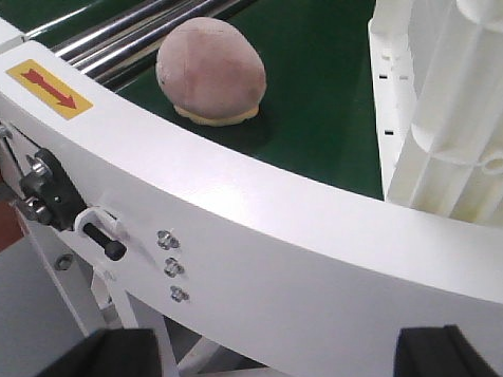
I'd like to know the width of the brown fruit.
0.081 metres

